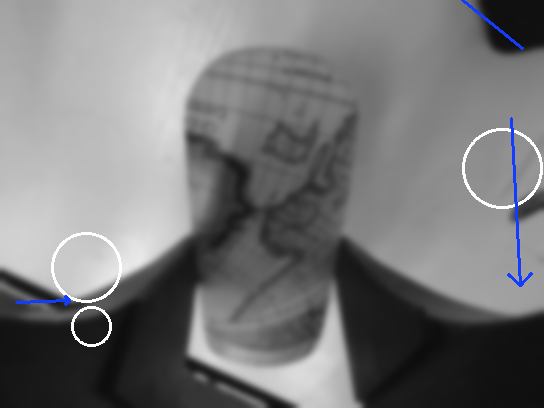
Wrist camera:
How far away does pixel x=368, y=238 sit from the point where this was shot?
20.1 cm
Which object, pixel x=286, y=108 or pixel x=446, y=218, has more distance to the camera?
Pixel x=446, y=218
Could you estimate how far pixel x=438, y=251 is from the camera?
19.9 cm
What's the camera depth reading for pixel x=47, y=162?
20.8 cm
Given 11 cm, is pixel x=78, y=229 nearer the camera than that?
No
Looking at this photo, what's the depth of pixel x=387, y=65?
16.0 cm
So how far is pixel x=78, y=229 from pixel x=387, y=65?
21.9 cm
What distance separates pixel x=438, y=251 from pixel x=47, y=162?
24.9 cm
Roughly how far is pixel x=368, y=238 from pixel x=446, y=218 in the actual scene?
4.5 cm
